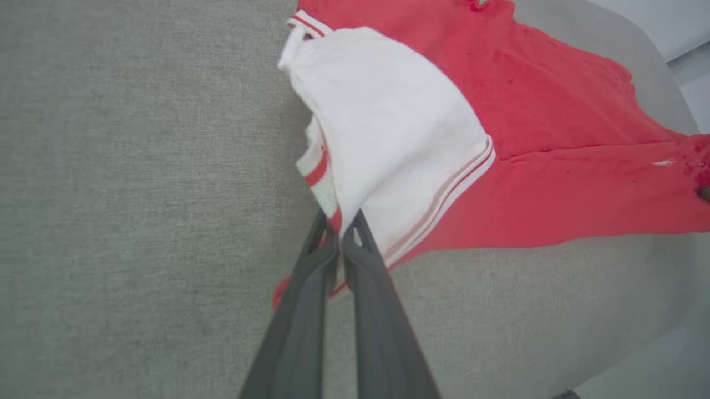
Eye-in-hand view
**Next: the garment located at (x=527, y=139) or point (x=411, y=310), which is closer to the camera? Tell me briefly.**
Point (x=411, y=310) is nearer the lens.

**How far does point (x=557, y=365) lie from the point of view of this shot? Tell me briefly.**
Depth: 21.8 centimeters.

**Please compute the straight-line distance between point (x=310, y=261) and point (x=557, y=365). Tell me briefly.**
About 26.4 centimeters, straight-line.

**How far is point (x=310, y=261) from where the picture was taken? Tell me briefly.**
7.7 centimeters or so.

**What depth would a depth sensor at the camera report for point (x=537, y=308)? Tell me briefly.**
Maybe 21.9 centimeters.

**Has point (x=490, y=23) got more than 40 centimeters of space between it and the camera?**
no

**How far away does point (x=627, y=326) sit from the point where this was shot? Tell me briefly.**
It's 25.5 centimeters away.

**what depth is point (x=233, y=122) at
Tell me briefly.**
About 17.3 centimeters.

